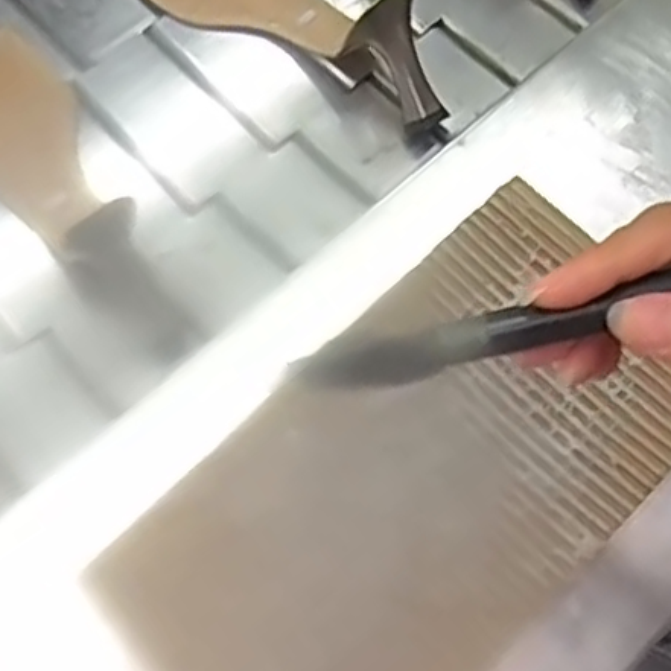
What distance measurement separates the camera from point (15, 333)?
0.52m

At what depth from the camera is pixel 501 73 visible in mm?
591

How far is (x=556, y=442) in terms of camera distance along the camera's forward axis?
0.45 meters

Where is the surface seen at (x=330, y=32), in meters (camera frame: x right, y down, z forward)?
(-0.003, -0.195, 0.590)

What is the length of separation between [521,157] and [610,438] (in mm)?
165

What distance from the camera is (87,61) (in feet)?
1.95

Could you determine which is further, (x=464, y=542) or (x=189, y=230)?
(x=189, y=230)

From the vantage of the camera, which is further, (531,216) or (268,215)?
(268,215)

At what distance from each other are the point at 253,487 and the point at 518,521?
0.12 meters

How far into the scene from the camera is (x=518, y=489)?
43.8 centimetres

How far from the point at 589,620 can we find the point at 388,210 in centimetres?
23.4

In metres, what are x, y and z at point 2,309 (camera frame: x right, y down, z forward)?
(-0.193, -0.015, 0.527)

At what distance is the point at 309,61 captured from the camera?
0.59 meters

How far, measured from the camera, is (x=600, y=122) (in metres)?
0.53

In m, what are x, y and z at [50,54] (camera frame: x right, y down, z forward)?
(-0.186, -0.184, 0.593)

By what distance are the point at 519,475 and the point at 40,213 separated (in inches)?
12.46

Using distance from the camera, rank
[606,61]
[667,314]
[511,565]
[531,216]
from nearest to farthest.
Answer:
[667,314], [511,565], [531,216], [606,61]

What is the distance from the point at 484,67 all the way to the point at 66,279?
29.8 centimetres

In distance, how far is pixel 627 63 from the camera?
545 mm

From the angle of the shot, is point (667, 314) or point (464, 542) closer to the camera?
point (667, 314)

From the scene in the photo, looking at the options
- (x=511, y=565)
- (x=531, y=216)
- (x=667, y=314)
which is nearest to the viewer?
(x=667, y=314)

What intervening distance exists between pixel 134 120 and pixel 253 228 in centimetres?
10.9

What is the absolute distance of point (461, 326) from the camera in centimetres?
27.7
